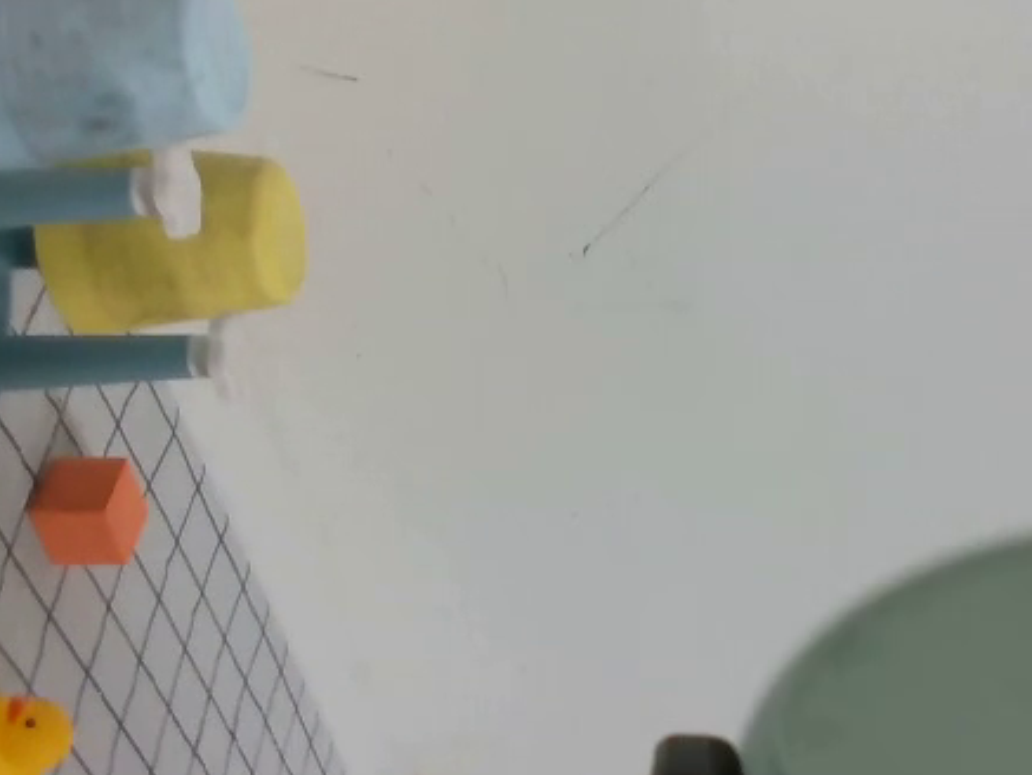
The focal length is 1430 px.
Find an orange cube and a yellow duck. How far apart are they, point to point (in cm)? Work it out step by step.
Orange cube: at (88, 509), depth ≈ 63.6 cm
Yellow duck: at (3, 750), depth ≈ 56.5 cm
Offset in the image plane ≈ 9.3 cm
Depth offset = 63.6 − 56.5 = 7.1 cm
Straight-line distance = √(offset in the image plane² + depth offset²) = √(9.3² + 7.1²) = 11.7 cm
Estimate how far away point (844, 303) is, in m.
0.739
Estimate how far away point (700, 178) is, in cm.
69.5
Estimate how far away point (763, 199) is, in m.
0.701
